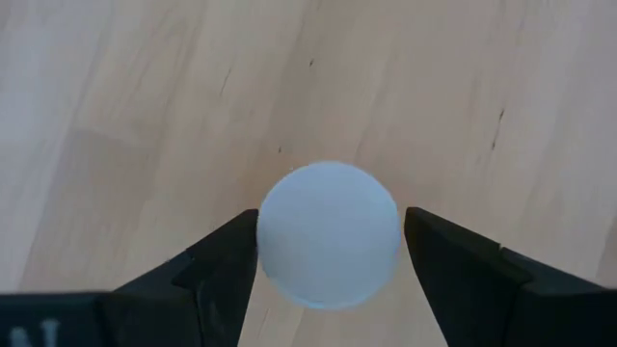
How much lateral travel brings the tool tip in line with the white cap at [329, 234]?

left by 0.4 centimeters

